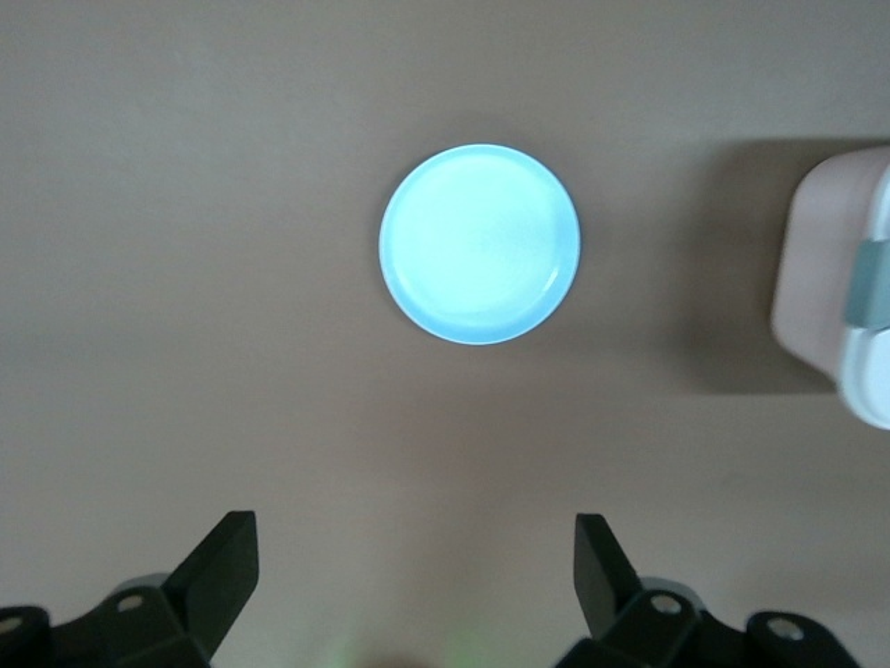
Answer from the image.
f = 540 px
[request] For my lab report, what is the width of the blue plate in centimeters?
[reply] About 18.7 cm, judging by the image.
